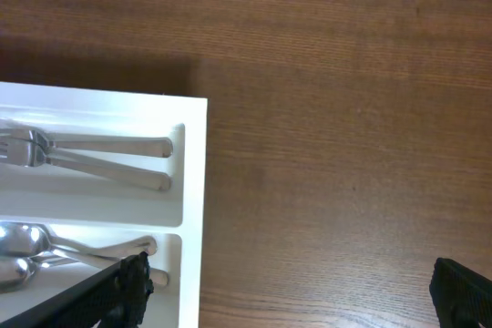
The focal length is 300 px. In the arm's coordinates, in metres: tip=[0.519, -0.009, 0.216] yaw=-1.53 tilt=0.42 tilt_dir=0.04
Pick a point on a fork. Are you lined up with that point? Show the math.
Fork: at (23, 153)
Where the gripper would land: (289, 194)
Gap right in the picture ≈ -0.272 m
Gap up in the picture ≈ 0.043 m
Picture right, in the arm's axes = (cos(yaw), sin(yaw)) = (cos(-1.53), sin(-1.53)) = (0.041, -0.999)
Picture up, in the arm's axes = (-sin(yaw), cos(yaw)) = (0.999, 0.041)
Move = gap right * picture right + gap up * picture up = -0.272 * (0.041, -0.999) + 0.043 * (0.999, 0.041) = (0.032, 0.273) m
Goal = tip + move = (0.519, -0.009) + (0.032, 0.273) = (0.551, 0.264) m
Distance to move = sqrt(0.032^2 + 0.273^2) = 0.275 m
Lined up (within 0.02 m)? 0.275 >= 0.02, so no
